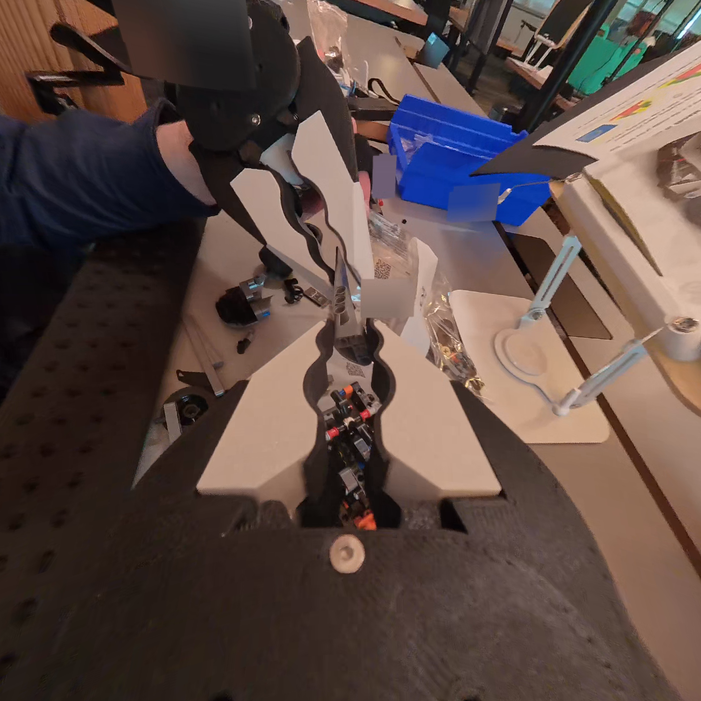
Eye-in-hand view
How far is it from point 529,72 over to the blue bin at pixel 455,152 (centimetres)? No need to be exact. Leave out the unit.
261
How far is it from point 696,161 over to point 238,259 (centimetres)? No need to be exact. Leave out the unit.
43
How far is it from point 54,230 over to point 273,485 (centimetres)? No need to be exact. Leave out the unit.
40
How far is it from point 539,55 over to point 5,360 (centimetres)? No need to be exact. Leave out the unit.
359
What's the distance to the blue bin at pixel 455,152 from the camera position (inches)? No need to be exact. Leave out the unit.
19
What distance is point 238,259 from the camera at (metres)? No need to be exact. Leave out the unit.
0.37
